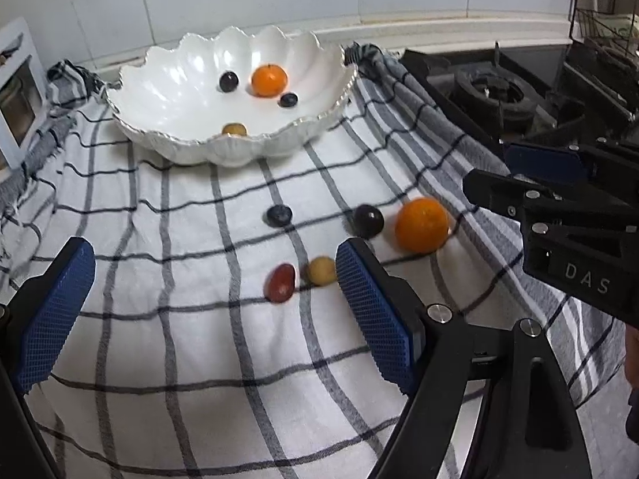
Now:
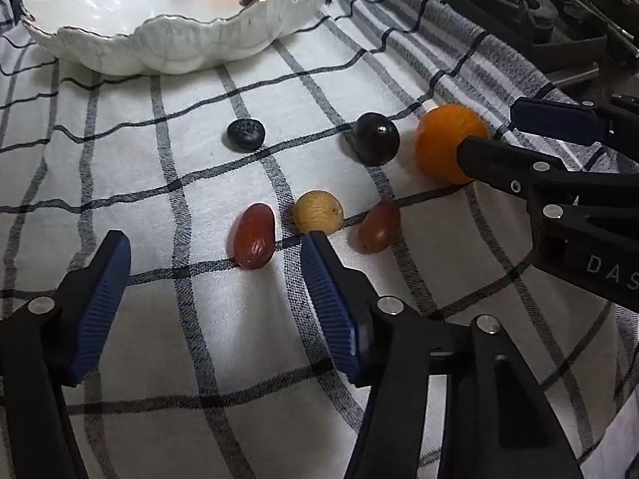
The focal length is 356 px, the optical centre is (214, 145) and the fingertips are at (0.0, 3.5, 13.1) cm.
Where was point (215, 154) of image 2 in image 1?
[257, 228]
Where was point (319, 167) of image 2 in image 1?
[327, 239]
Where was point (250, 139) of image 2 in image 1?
[282, 219]
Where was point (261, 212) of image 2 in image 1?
[286, 268]
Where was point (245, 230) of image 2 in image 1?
[275, 279]
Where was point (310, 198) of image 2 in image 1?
[318, 261]
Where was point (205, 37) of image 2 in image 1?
[254, 147]
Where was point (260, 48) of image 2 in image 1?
[293, 150]
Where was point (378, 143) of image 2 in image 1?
[368, 225]
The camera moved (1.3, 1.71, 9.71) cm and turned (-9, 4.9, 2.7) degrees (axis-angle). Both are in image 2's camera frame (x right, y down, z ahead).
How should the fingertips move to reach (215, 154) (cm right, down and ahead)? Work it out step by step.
Same point in image 1: (257, 228)
Lens distortion: too large to triangulate
Estimated depth ≈ 20.6 cm
Right of the camera = (x − centre x) × depth ÷ focal length = (215 − 214) × 20.6 ÷ 356 = 0.1 cm
Down from the camera = (y − centre y) × depth ÷ focal length = (154 − 145) × 20.6 ÷ 356 = 0.5 cm
From the fingertips = (right, down, depth) − fingertips = (0.1, 0.5, 20.6) − (0.0, 3.5, 13.1) = (0.1, -3.0, 7.5) cm
Is that point where the fingertips would close? no
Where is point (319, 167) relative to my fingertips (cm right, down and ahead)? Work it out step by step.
Same point in image 1: (327, 239)
Lens distortion: too large to triangulate
Estimated depth ≈ 19.0 cm
Right of the camera ≈ 5.8 cm
Down from the camera ≈ 1.2 cm
From the fingertips = (right, down, depth) − fingertips = (5.8, 1.2, 19.0) − (0.0, 3.5, 13.1) = (5.8, -2.3, 5.9) cm
Is that point where the fingertips would close? no
